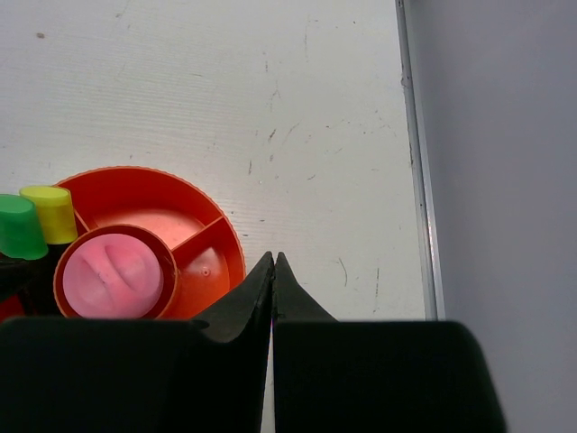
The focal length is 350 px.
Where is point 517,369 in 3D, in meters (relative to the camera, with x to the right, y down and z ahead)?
(0.216, 0.139, 0.328)

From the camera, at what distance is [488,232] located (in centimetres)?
36.5

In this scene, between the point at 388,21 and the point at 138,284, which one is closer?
the point at 138,284

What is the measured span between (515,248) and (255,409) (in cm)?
34.8

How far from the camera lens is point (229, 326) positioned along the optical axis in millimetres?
75

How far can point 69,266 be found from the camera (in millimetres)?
157

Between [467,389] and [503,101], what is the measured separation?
1.342ft

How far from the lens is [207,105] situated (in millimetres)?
355

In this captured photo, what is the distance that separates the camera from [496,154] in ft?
1.189

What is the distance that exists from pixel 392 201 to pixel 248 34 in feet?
0.796

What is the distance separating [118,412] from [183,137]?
33.9cm

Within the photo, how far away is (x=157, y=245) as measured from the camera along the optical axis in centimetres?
19.2

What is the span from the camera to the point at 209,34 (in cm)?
37.4

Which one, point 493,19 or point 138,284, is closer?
point 138,284

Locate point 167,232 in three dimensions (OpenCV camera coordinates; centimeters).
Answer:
(-10.2, 0.9, 29.7)

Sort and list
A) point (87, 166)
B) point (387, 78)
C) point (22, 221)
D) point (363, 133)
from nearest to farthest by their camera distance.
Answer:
point (22, 221) → point (87, 166) → point (363, 133) → point (387, 78)

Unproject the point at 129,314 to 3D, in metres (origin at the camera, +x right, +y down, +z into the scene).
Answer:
(-0.071, 0.041, 0.156)

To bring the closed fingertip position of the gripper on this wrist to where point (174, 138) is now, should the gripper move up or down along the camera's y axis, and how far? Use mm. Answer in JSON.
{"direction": "up", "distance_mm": 97}

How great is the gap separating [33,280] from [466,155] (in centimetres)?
41.6

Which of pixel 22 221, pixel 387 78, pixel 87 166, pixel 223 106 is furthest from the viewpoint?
pixel 387 78

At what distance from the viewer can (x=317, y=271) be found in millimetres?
347

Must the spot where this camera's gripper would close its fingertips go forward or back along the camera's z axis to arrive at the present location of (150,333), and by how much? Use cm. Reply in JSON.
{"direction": "back", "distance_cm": 11.6}

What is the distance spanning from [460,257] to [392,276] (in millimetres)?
88

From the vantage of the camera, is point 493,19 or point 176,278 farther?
point 493,19

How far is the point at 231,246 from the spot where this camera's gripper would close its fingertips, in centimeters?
10.9

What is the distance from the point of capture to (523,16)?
341 mm

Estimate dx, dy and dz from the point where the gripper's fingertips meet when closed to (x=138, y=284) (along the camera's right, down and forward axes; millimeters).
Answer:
(-62, 12, 10)
